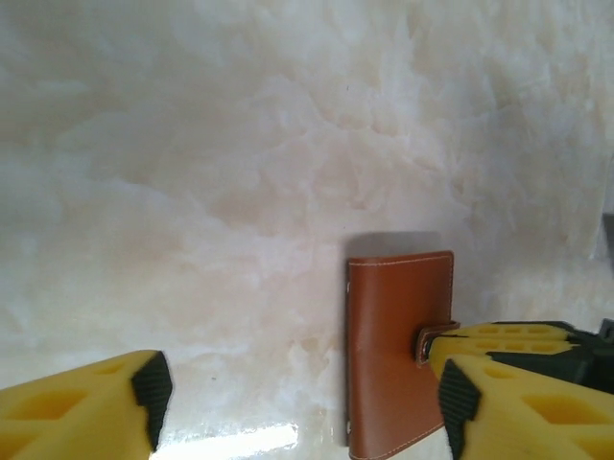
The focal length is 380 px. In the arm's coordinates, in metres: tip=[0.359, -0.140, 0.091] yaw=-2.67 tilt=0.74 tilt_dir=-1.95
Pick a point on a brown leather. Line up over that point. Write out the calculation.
Brown leather: at (399, 296)
Where the gripper would land: (200, 315)
Error right in the picture ≈ 0.102 m
Error up in the picture ≈ 0.002 m
Picture right, in the arm's axes = (cos(yaw), sin(yaw)) = (cos(-2.67), sin(-2.67)) = (-0.891, -0.454)
Picture up, in the arm's axes = (-sin(yaw), cos(yaw)) = (0.454, -0.891)
Move = error right × picture right + error up × picture up = 0.102 × (-0.891, -0.454) + 0.002 × (0.454, -0.891) = (-0.090, -0.048) m
Goal = tip + move = (0.359, -0.140) + (-0.090, -0.048) = (0.269, -0.188) m
Distance to move = √((-0.090)² + (-0.048)²) = 0.102 m
Lined up before moving (within 0.02 m)? 0.102 ≥ 0.02, so no
